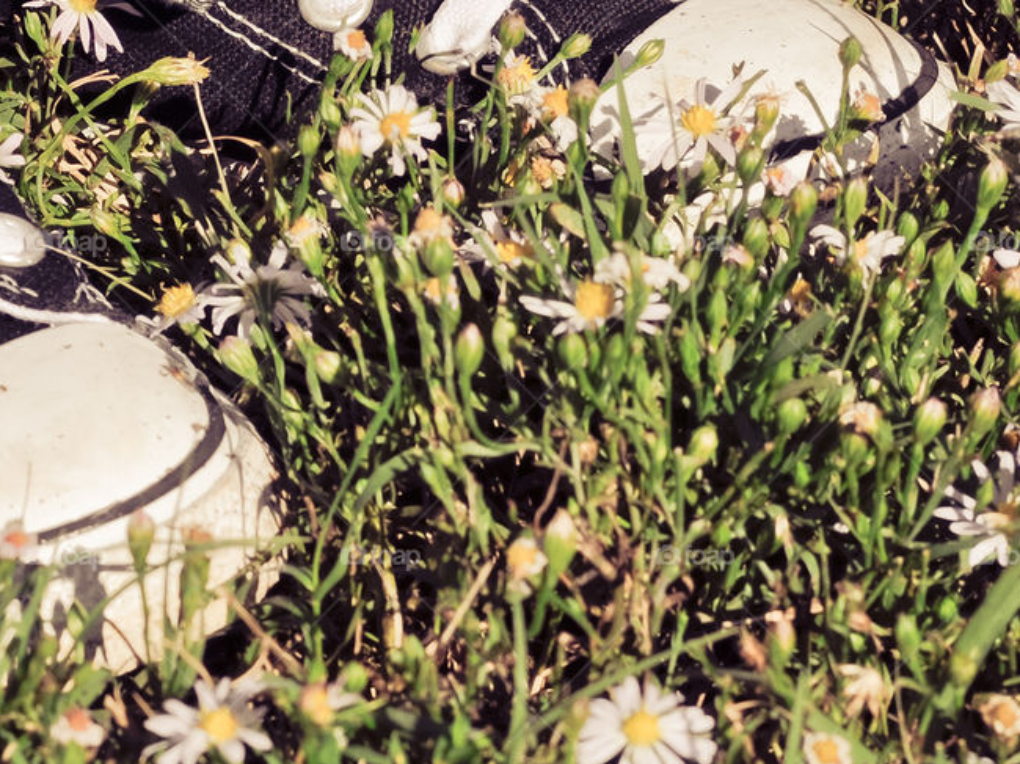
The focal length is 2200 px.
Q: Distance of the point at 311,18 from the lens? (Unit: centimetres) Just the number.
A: 36.4
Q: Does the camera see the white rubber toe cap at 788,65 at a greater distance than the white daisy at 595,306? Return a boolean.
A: True
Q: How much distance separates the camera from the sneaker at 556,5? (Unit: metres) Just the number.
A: 0.367
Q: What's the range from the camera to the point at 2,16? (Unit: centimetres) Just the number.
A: 40.7
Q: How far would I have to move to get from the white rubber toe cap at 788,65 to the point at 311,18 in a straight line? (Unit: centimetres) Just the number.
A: 7.8
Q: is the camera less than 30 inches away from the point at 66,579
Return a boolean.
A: True
